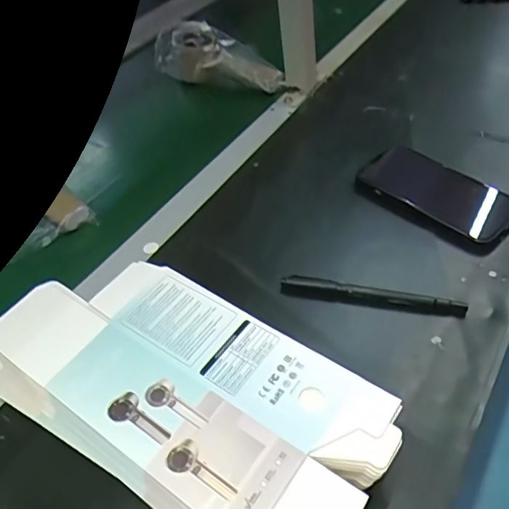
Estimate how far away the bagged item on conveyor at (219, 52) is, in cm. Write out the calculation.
Edge pixels: (154, 57), (283, 73)
Physical size across the view ≈ 17.9 cm
Apparent size = √((283 − 154)² + (73 − 57)²) = 130 px
Focal length ≈ 520 px
Distance = focal length × physical size ÷ apparent size = 520 × 17.9 ÷ 130 = 71.6 cm
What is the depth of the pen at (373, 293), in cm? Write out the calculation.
Edge pixels: (281, 282), (467, 309)
Physical size across the view ≈ 15.6 cm
Apparent size = √((467 − 281)² + (309 − 282)²) = 188 px
Distance = focal length × physical size ÷ apparent size = 520 × 15.6 ÷ 188 = 43.1 cm
